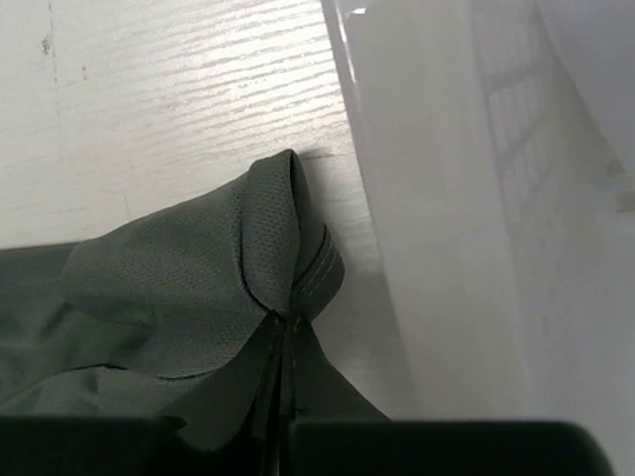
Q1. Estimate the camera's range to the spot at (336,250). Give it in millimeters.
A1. 171 mm or so.

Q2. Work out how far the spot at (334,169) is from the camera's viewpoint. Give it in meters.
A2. It's 0.167 m away.

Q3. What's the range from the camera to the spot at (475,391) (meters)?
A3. I'd say 0.175 m.

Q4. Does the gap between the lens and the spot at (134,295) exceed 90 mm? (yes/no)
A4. yes

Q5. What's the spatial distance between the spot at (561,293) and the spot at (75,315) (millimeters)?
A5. About 165 mm, straight-line.

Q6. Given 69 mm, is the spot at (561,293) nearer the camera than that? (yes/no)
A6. no

